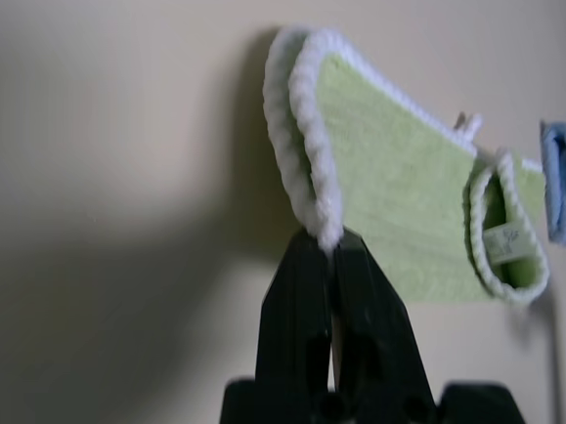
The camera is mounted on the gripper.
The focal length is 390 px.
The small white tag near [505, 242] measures 3 centimetres across.
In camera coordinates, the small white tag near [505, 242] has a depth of 30 centimetres.
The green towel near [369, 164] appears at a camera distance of 19 centimetres.
